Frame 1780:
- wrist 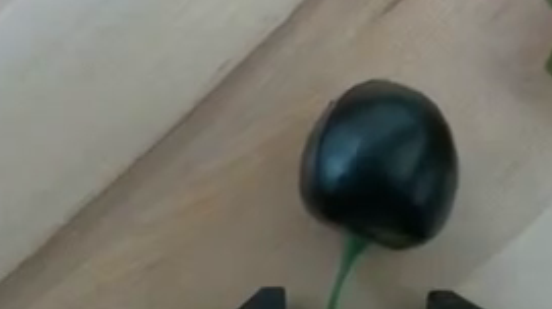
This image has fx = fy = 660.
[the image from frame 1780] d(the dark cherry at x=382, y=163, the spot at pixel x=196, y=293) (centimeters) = 3.9
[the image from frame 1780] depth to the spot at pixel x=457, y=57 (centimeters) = 11.7
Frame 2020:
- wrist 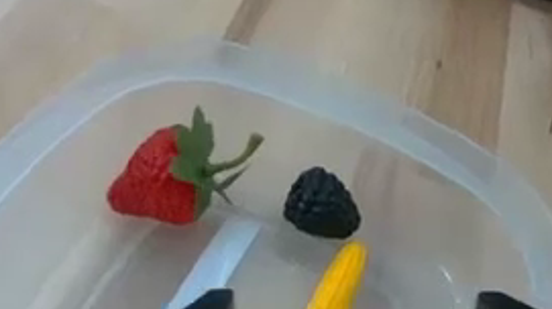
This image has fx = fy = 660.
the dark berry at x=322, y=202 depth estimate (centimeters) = 22.4
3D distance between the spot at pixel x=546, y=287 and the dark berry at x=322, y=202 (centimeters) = 9.4
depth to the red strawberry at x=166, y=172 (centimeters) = 20.6
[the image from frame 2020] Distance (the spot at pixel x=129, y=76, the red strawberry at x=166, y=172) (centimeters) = 8.1
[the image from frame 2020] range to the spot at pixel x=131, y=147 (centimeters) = 24.9
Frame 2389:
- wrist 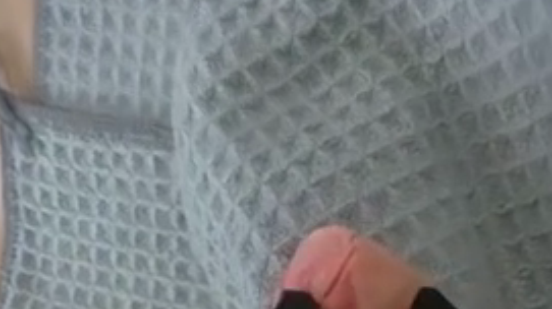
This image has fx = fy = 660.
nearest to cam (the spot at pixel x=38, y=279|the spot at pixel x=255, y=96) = spot at pixel x=255, y=96
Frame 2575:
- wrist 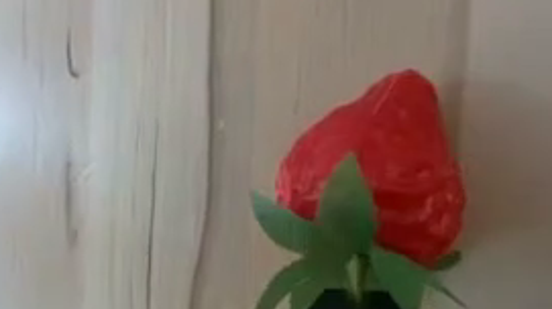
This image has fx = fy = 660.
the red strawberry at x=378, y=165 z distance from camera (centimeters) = 11.0
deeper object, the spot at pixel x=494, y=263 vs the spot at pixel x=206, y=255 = spot at pixel x=206, y=255
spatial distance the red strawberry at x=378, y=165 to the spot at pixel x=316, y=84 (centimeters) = 3.2
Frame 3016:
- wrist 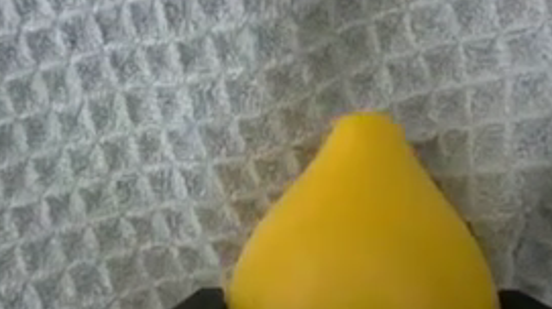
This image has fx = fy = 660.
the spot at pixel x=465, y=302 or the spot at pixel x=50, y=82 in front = spot at pixel x=465, y=302
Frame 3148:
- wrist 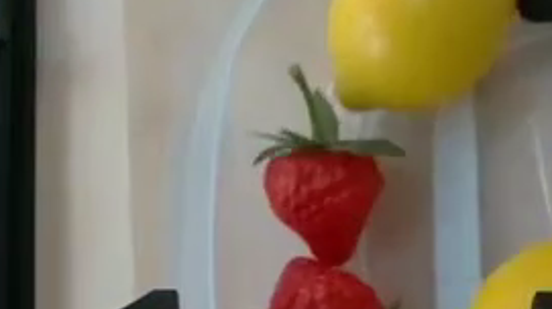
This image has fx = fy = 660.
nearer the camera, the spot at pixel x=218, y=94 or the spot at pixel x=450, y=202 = spot at pixel x=450, y=202
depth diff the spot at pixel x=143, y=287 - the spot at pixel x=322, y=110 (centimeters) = 4.9
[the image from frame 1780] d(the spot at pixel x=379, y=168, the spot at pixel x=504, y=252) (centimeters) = 3.0
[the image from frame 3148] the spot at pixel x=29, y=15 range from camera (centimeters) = 30.0
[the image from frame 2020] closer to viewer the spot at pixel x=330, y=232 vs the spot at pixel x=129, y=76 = spot at pixel x=330, y=232
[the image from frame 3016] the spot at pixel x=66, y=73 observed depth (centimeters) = 12.0
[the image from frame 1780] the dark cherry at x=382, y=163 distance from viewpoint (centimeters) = 9.8
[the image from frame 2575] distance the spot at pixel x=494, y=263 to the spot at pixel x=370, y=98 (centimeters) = 3.8
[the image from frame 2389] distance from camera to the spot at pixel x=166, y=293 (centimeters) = 19.1
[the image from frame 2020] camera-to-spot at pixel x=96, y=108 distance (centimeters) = 25.9
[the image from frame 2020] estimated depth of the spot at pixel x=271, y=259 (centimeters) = 22.8
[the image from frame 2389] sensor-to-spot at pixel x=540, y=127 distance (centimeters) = 13.6
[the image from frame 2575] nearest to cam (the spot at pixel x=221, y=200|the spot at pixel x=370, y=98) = spot at pixel x=370, y=98
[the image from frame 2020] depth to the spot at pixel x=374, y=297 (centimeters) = 22.6
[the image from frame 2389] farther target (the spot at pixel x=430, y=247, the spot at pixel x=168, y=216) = spot at pixel x=168, y=216
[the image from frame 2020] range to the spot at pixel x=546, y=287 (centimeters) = 24.2
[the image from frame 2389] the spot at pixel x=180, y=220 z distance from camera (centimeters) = 18.2
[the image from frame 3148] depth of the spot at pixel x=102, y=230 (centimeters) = 24.7
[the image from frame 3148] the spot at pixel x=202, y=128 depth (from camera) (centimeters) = 23.2
